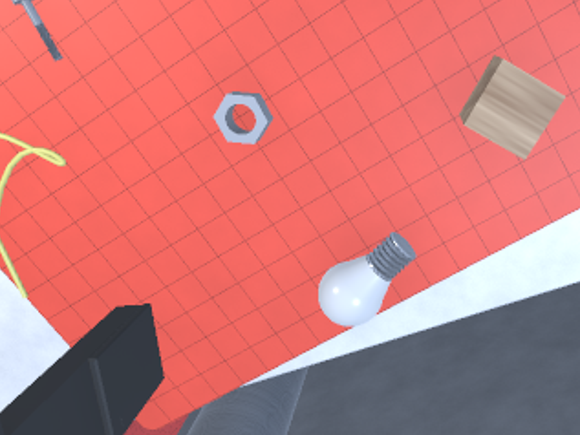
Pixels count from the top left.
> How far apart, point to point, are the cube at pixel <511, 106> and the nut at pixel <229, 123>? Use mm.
191 mm
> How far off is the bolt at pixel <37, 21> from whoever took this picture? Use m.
0.427 m
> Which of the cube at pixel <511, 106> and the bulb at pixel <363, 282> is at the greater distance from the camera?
the bulb
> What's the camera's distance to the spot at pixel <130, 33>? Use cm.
42.6 cm
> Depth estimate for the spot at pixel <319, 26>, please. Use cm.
39.6 cm
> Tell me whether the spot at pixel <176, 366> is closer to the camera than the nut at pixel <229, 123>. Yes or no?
no
